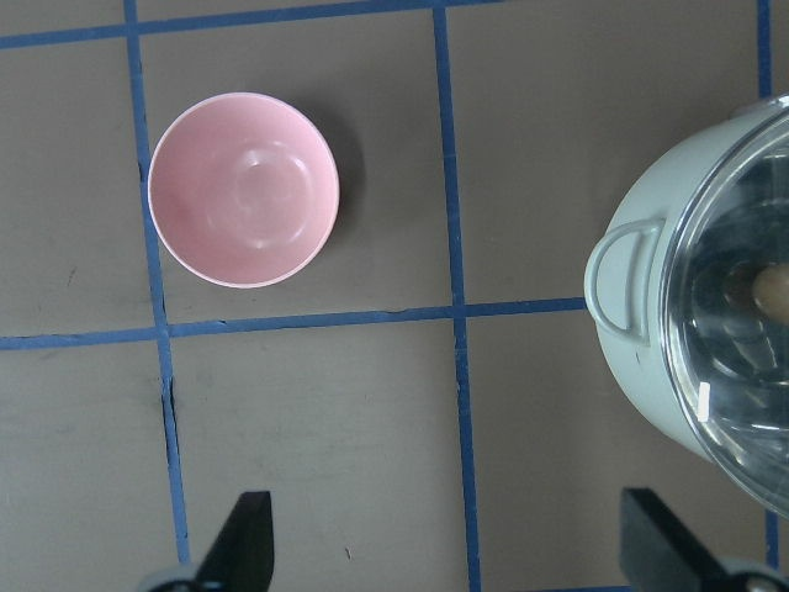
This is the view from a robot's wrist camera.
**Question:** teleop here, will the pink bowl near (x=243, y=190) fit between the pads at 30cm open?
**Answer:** Yes.

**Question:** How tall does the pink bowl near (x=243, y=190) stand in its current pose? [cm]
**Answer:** 5.1cm.

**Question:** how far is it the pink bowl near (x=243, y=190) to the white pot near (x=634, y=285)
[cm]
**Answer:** 29.1cm.

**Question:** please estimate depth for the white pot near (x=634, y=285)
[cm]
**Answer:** 33.7cm.

